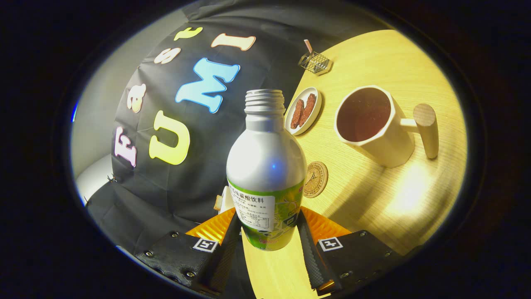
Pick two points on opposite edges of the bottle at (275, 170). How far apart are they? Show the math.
Real span ≈ 5.6 cm
Opposite edges: (227, 163), (305, 175)
Apparent span = sqrt((305 - 227)^2 + (175 - 163)^2) = 79 px
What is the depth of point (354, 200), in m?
0.21
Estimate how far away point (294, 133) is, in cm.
47.1
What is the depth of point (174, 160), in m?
0.65
